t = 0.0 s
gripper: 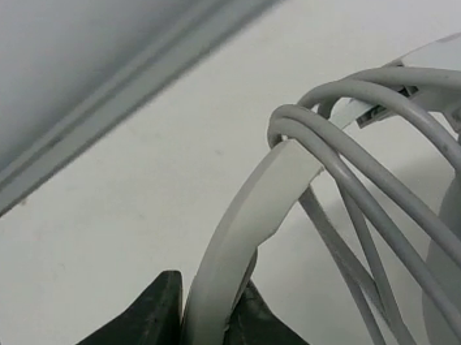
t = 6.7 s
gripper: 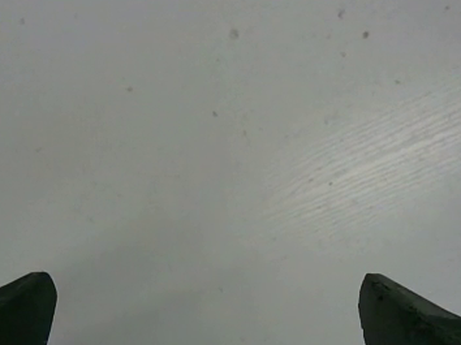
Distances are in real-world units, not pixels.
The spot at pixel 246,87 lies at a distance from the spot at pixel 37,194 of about 195 millimeters.
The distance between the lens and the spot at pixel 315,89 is 426 millimeters.
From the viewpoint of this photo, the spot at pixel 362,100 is 424 millimeters away.
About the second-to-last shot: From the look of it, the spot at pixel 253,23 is 389 millimeters from the camera.
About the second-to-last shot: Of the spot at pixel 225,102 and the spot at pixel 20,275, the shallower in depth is the spot at pixel 225,102.
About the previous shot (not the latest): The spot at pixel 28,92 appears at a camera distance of 479 millimeters.
